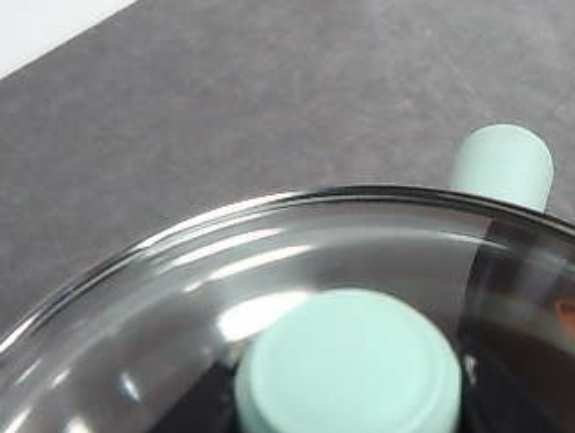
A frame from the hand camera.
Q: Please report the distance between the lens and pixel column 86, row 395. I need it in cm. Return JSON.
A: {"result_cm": 17.5}
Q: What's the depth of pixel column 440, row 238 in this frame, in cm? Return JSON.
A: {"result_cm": 19.3}
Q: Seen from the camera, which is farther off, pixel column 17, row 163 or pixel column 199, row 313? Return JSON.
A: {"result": "pixel column 17, row 163"}
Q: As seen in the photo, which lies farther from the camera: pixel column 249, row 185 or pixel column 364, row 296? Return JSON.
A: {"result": "pixel column 249, row 185"}
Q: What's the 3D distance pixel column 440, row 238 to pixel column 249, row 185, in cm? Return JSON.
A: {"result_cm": 25.9}
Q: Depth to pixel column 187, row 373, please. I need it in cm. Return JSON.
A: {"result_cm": 18.2}
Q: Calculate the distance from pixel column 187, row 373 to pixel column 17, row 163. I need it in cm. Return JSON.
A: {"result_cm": 32.8}
